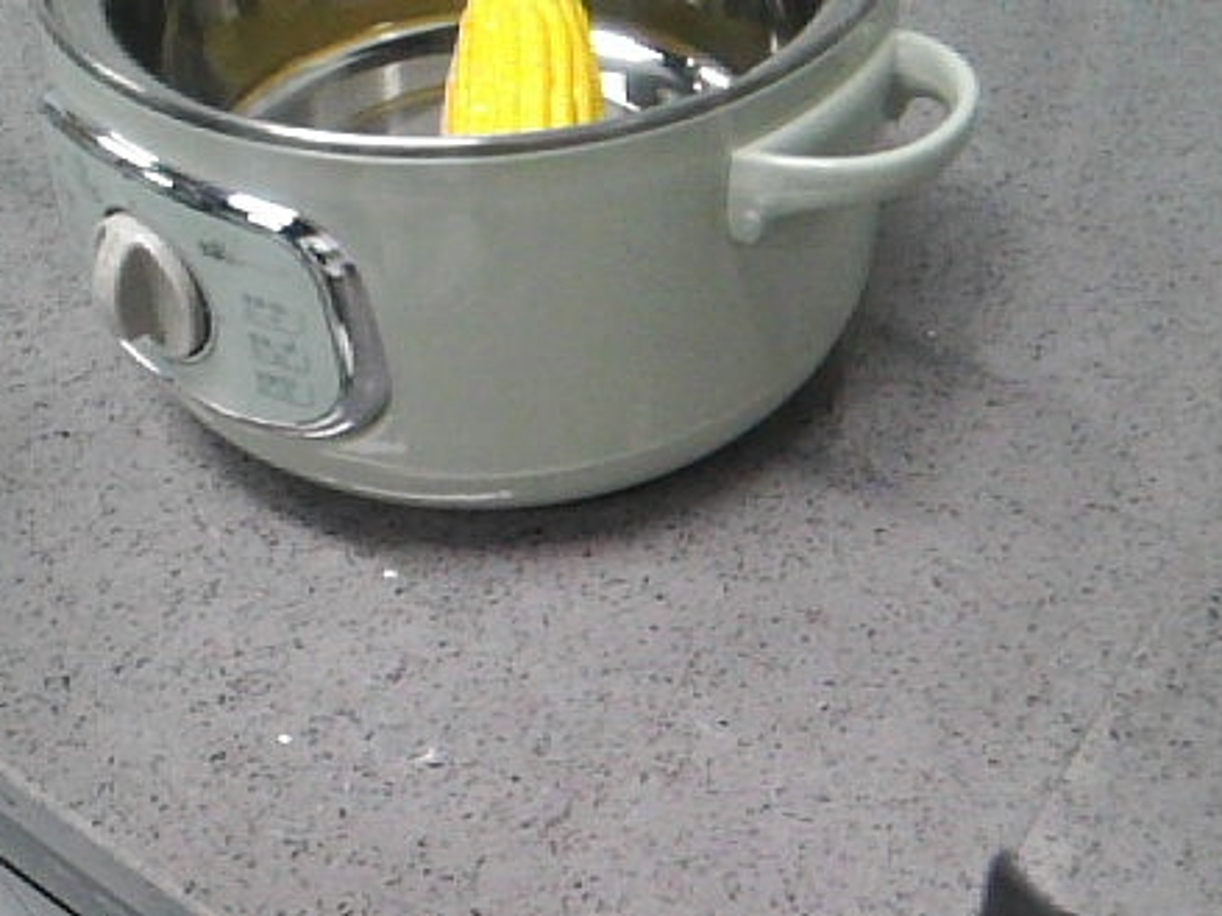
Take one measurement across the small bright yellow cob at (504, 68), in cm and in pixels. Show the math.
Physical span ≈ 4.4 cm
Edge pixels: (452, 68), (597, 68)
Span in pixels = 597 − 452 = 145 px
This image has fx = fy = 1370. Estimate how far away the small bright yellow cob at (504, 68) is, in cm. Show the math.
Distance = focal length × physical span ÷ span in pixels = 1370 × 4.4 ÷ 145 = 41.6 cm
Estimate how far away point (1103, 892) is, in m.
0.339
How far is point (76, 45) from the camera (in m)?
0.339
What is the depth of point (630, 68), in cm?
47.9
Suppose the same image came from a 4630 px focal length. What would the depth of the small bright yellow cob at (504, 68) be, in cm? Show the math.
Distance = focal length × physical span ÷ span in pixels = 4630 × 4.4 ÷ 145 = 140.5 cm
